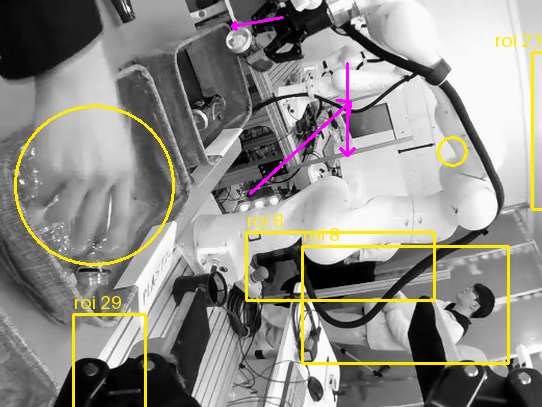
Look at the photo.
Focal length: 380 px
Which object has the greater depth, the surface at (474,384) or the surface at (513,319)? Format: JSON {"result": "surface at (513,319)"}
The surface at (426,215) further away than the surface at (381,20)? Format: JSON {"result": true}
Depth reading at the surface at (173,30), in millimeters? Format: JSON {"result_mm": 766}
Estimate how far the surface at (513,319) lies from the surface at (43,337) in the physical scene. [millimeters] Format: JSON {"result_mm": 3692}
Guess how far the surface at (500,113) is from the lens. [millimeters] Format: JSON {"result_mm": 3089}
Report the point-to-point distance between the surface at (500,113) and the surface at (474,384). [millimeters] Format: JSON {"result_mm": 3806}
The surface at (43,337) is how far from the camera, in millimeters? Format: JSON {"result_mm": 369}
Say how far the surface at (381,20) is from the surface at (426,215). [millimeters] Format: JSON {"result_mm": 394}
